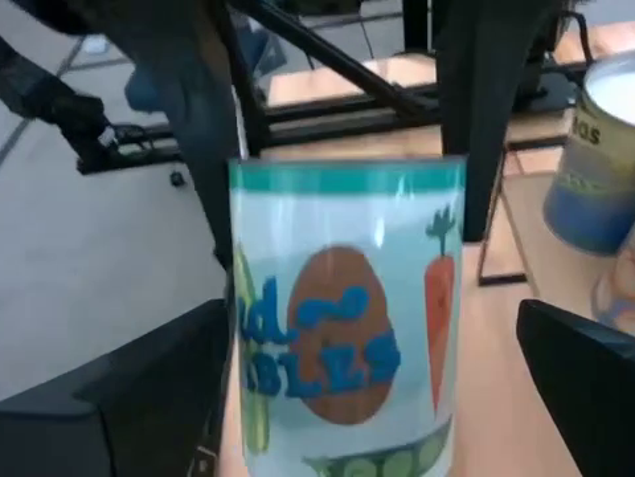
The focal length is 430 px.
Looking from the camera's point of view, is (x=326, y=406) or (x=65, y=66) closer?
(x=326, y=406)

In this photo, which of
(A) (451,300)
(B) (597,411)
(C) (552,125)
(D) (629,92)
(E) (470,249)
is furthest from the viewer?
(C) (552,125)

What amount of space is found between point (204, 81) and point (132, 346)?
0.208 ft

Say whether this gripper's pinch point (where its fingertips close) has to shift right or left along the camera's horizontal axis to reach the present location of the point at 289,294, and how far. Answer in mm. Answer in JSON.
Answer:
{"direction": "left", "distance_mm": 22}

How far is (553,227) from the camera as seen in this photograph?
0.272 meters

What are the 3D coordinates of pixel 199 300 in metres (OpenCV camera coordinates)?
(-0.408, 0.214, 1.510)

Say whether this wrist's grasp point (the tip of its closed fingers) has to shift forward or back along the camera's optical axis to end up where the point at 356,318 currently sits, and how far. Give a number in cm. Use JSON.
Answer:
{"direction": "back", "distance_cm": 2.0}

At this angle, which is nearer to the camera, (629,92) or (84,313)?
(629,92)

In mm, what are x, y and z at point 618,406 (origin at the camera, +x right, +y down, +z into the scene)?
(53, 29, 72)

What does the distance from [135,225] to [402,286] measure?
188.4 cm

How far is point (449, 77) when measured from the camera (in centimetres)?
12.8

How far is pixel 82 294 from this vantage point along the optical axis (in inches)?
64.33

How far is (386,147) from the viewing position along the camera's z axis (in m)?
0.568

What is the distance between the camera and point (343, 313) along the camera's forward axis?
0.088 m

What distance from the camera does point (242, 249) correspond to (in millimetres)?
96

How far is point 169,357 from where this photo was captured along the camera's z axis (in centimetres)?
7.6

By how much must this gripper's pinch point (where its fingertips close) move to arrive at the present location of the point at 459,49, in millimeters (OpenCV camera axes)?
(24, -73, 11)

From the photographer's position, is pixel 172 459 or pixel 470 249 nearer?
pixel 172 459

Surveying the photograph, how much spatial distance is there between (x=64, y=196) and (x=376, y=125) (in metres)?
1.902

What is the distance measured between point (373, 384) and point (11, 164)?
271.6cm

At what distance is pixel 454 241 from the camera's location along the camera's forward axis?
9.5 centimetres

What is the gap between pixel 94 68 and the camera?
2.811m

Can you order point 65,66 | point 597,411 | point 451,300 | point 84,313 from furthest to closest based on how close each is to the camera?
1. point 65,66
2. point 84,313
3. point 451,300
4. point 597,411

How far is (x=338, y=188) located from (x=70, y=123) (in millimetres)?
626

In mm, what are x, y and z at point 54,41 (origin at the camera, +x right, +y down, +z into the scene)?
(-1774, -1331, 2991)

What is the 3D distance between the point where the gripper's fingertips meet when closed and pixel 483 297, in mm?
340

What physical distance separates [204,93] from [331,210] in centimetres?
4.8
